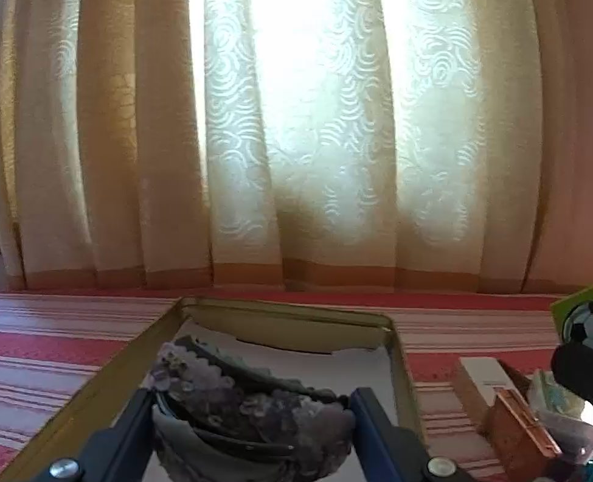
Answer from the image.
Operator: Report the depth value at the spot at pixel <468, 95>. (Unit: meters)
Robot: 0.449 m
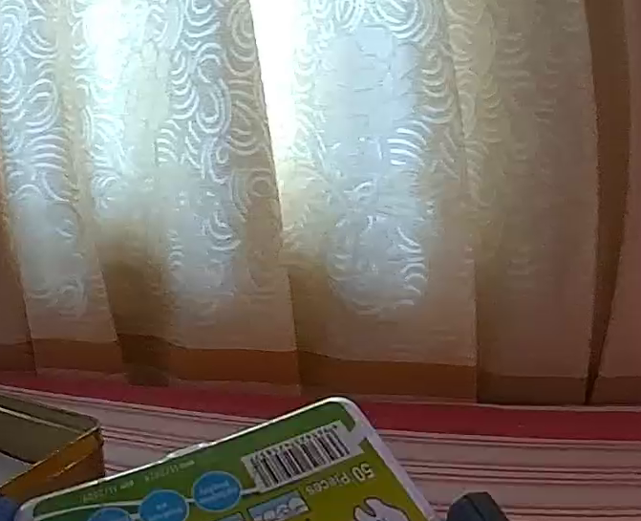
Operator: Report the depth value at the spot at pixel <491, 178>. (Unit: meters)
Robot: 0.466 m
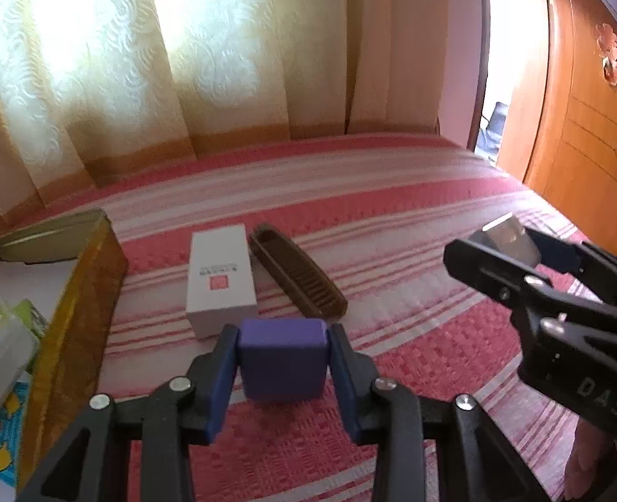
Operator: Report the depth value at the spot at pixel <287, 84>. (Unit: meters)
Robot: 0.360 m
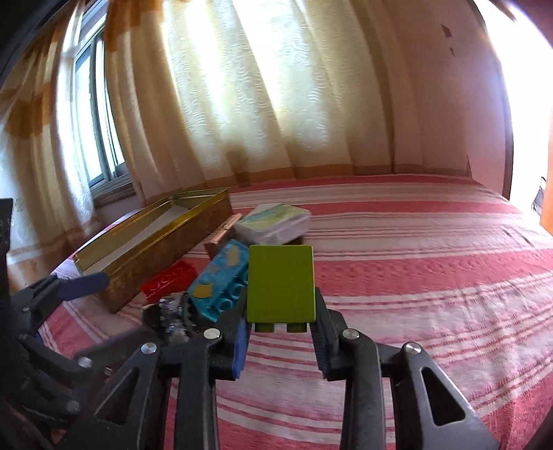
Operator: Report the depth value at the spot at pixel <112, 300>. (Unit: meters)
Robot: 0.186 m
